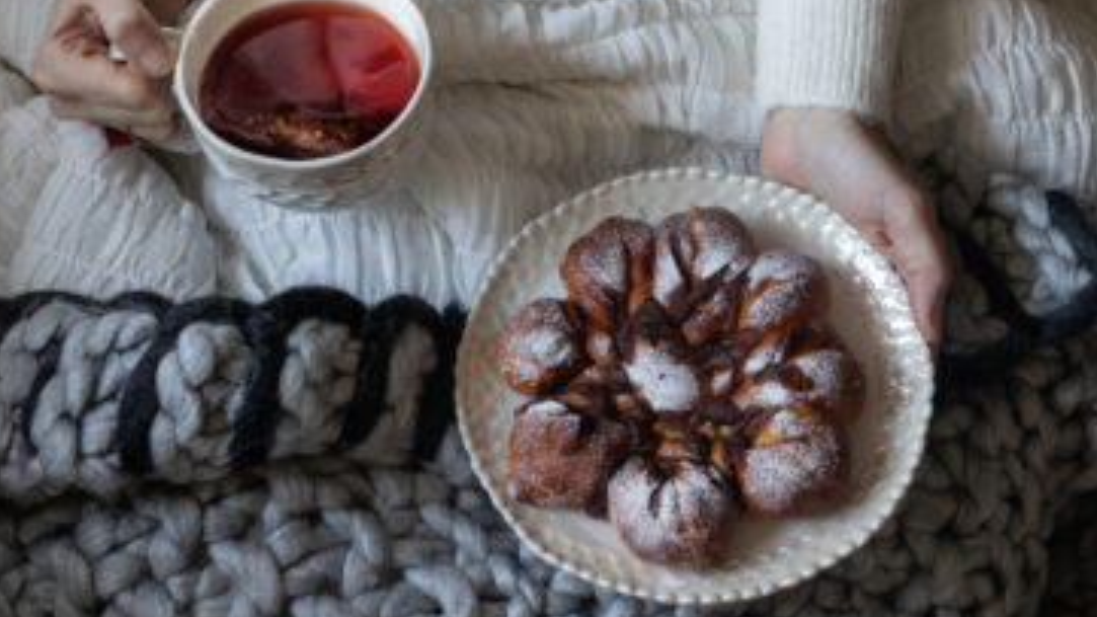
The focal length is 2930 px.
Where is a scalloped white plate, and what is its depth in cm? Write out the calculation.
Pixel: (749, 539)
Opposite edges: (457, 369), (931, 405)
Size in pixels = √((931 − 457)² + (405 − 369)²) = 475 px
Real size ≈ 19.9 cm
Distance from the camera = focal length × real size / size in pixels = 2930 × 19.9 / 475 = 122.8 cm
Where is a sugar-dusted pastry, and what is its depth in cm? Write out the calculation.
Pixel: (682, 384)
Opposite edges: (502, 375), (864, 390)
Size in pixels = √((864 − 502)² + (390 − 375)²) = 362 px
Real size ≈ 14.9 cm
Distance from the camera = focal length × real size / size in pixels = 2930 × 14.9 / 362 = 120.6 cm
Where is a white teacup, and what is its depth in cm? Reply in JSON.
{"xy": [308, 171], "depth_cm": 115.4}
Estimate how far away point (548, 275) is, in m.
1.250
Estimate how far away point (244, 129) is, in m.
1.183
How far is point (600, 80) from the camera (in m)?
1.331
